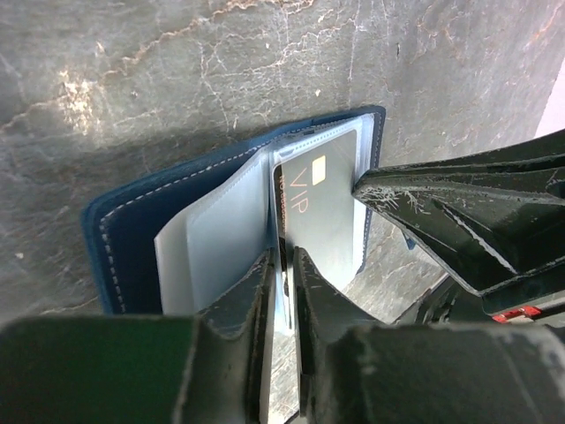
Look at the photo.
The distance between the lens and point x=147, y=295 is 111 mm.
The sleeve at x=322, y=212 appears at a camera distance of 161 mm.
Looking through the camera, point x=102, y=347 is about 32 mm away.
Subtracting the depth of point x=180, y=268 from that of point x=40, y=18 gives -34 mm.
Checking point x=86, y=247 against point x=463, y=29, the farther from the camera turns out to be point x=463, y=29.
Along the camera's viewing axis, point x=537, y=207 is 138 mm out.
